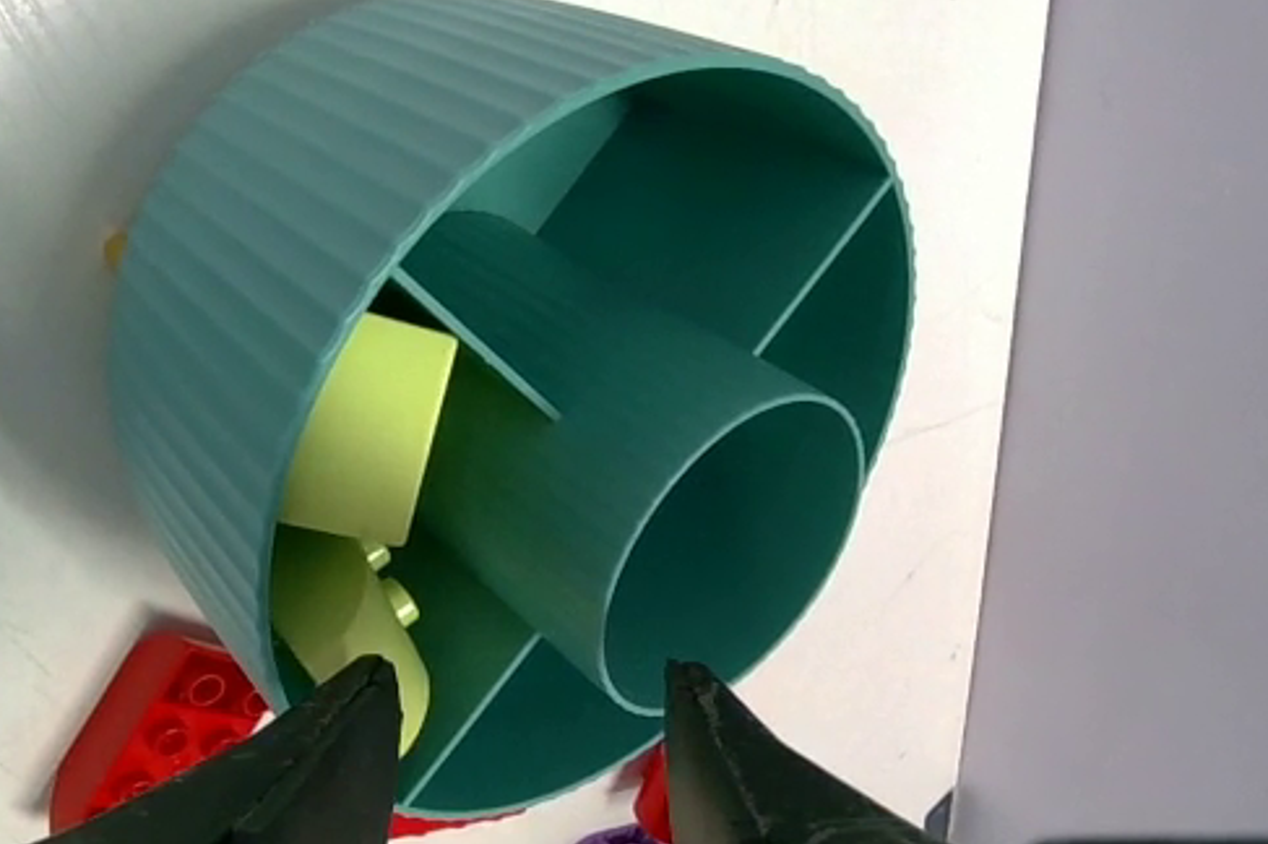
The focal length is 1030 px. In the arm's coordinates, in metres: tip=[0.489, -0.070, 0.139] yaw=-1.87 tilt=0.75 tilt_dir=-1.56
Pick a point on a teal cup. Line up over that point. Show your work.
Teal cup: at (652, 225)
Spot straight below the gripper: (393, 566)
Offset right in the image ≈ 0.085 m
Offset up in the image ≈ 0.030 m
Image right, in the arm's axes = (cos(yaw), sin(yaw)) = (cos(-1.87), sin(-1.87)) = (-0.295, -0.956)
Image up, in the arm's axes = (-sin(yaw), cos(yaw)) = (0.956, -0.295)
Move = offset right · image right + offset up · image up = 0.085 · (-0.295, -0.956) + 0.030 · (0.956, -0.295) = (0.004, -0.090) m
Target = tip + move = (0.489, -0.070) + (0.004, -0.090) = (0.493, -0.160) m
Length of the move = √(0.004² + (-0.090)²) = 0.090 m
Lined up before the move (within 0.02 m)? 0.090 ≥ 0.02, so no
